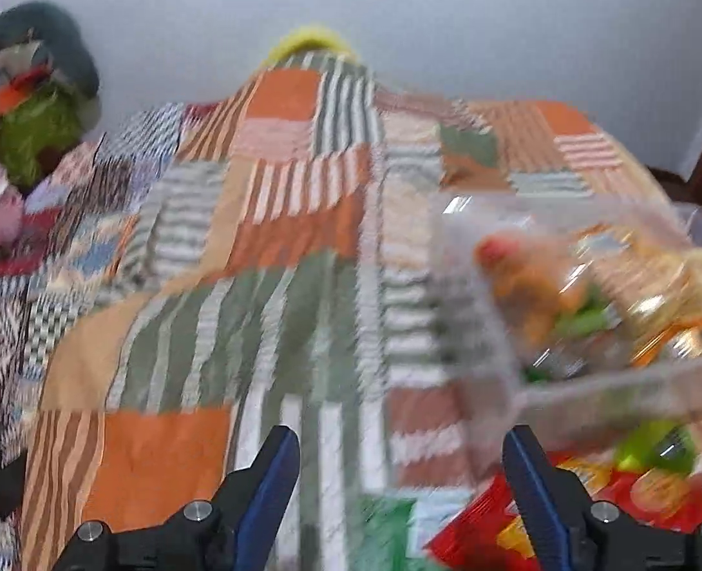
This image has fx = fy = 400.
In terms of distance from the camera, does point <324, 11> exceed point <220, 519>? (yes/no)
yes
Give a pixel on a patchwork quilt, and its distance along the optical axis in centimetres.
<197, 276>, 36 centimeters
